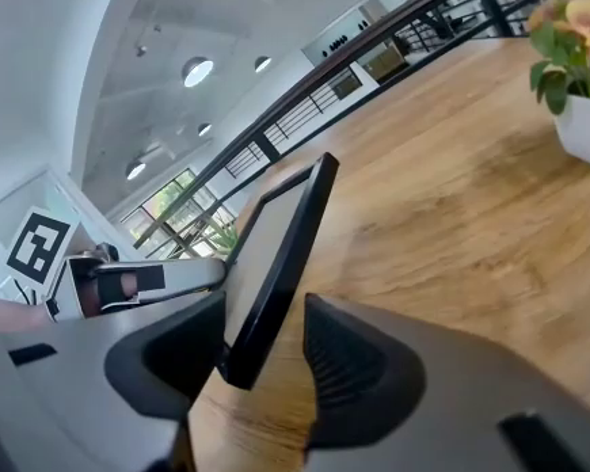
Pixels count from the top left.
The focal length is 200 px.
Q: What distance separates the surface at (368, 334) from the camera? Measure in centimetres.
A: Looks like 7.0 centimetres.
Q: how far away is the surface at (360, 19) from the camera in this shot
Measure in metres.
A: Approximately 3.729 metres.
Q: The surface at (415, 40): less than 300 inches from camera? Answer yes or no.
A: yes
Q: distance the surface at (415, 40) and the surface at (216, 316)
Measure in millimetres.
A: It's about 5724 millimetres.
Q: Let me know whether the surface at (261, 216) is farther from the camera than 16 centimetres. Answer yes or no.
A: yes
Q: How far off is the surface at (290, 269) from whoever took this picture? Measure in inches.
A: The depth is 4.3 inches.
